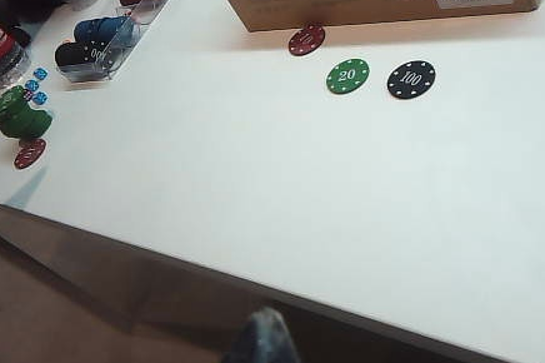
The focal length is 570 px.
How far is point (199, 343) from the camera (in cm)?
117.6
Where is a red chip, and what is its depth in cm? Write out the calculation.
Location: (309, 38)
Edge pixels: (290, 50), (323, 29)
Size in the image = sqrt((323 - 290)**2 + (50 - 29)**2) = 39 px
Actual size ~ 3.7 cm
Distance from the camera = focal length * actual size / size in the image = 570 * 3.7 / 39 = 54.1 cm
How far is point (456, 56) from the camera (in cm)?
43.7
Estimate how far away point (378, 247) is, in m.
0.354
